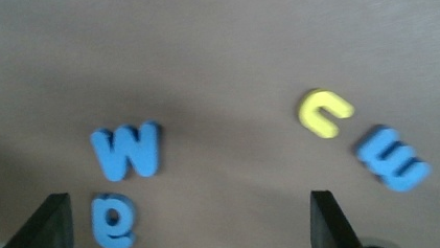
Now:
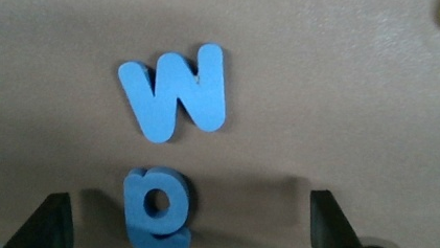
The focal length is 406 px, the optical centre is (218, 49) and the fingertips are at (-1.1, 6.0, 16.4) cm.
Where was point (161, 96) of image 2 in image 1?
[116, 154]
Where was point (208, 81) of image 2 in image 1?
[145, 146]
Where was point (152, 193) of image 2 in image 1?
[109, 211]
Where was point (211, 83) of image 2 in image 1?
[147, 147]
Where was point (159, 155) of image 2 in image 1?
[115, 188]
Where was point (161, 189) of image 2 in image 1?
[115, 209]
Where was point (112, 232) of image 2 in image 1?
[85, 231]
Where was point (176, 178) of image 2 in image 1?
[125, 203]
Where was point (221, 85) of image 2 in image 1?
[154, 148]
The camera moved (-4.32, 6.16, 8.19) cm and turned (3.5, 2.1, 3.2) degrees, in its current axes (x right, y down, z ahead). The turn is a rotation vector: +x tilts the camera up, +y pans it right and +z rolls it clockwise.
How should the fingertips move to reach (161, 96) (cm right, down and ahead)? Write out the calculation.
Match in image 1: (116, 154)
Lens distortion: small
Without the rotation = (116, 154) rotated by (-3.5, -2.1, -3.2) degrees = (105, 188)
Shift in y = 188 - 96 = 92 px
Pixels from centre = 188 - 49 = 139 px
Depth = (focal length · move down - pixels from centre · move ahead) / shift = (406 · 6.16 - 139 · 8.19) / 92 = (2500.96 - 1138.41) / 92 = 1362.55 / 92 = 14.8 cm
Right of the camera = (x - centre x) · depth / focal length = (161 - 218) · 14.8 / 406 = -2.1 cm
Down from the camera = (y - centre y) · depth / focal length = (96 - 49) · 14.8 / 406 = 1.7 cm
From the fingertips = (right, down, depth) - fingertips = (-2.1, 1.7, 14.8) - (-1.1, 6.0, 16.4) = (-1.0, -4.3, -1.6) cm
Would the fingertips close on that exact spot? no
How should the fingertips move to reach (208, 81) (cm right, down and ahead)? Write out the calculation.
Match in image 1: (145, 146)
Lens distortion: small
Without the rotation = (145, 146) rotated by (-3.5, -2.1, -3.2) degrees = (135, 178)
Shift in y = 178 - 81 = 97 px
Pixels from centre = 178 - 49 = 129 px
Depth = (focal length · move down - pixels from centre · move ahead) / shift = (406 · 6.16 - 129 · 8.19) / 97 = (2500.96 - 1056.51) / 97 = 1444.45 / 97 = 14.9 cm
Right of the camera = (x - centre x) · depth / focal length = (208 - 218) · 14.9 / 406 = -0.4 cm
Down from the camera = (y - centre y) · depth / focal length = (81 - 49) · 14.9 / 406 = 1.2 cm
From the fingertips = (right, down, depth) - fingertips = (-0.4, 1.2, 14.9) - (-1.1, 6.0, 16.4) = (0.7, -4.8, -1.5) cm
Would the fingertips close on that exact spot? no
